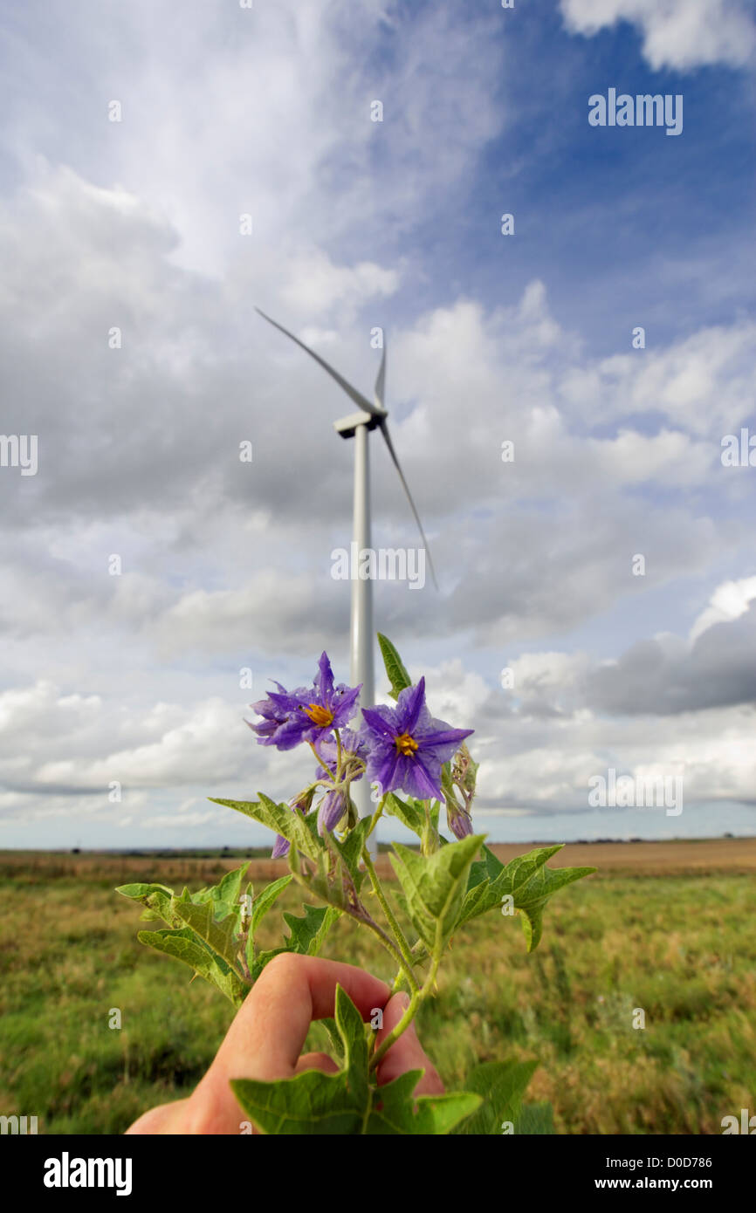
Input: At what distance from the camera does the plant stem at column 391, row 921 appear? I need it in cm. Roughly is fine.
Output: Depth: 31 cm.
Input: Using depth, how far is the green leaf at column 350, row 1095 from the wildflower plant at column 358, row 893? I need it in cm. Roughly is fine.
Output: Around 6 cm.
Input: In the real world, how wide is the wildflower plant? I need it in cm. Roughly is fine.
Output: Around 19 cm, I'd say.
